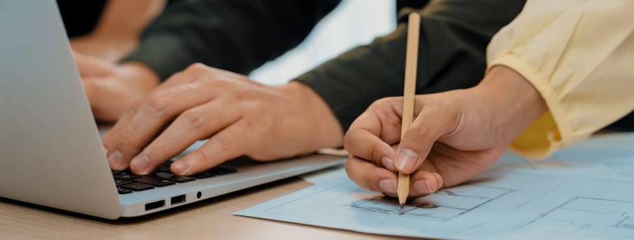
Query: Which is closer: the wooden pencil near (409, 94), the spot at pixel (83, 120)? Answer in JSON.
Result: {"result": "spot at pixel (83, 120)"}
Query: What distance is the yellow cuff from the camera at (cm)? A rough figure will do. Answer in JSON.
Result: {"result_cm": 80}
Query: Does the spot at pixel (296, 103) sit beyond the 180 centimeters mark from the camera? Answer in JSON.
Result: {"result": false}
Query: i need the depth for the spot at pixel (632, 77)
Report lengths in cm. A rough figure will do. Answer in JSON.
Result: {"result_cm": 74}
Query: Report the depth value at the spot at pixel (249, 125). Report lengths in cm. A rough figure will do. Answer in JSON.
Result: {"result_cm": 77}
